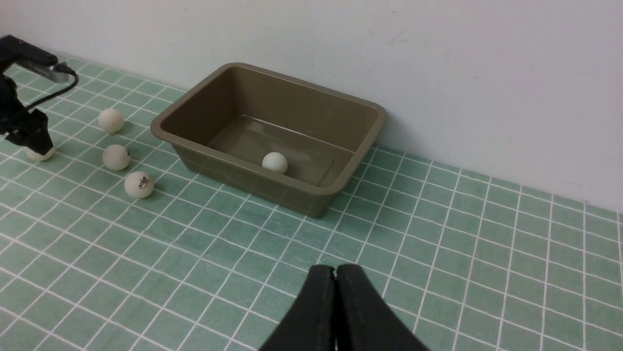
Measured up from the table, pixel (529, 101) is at 14.9 cm.
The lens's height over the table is 49.8 cm.
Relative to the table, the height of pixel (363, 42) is 18.0 cm.
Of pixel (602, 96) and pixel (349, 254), pixel (602, 96) is higher.
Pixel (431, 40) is 20.6 cm above the table.
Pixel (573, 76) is 19.8 cm above the table.
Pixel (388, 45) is 18.5 cm above the table.
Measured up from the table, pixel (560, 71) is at 20.1 cm.
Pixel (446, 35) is 21.7 cm above the table.
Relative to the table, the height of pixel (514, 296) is 0.0 cm.
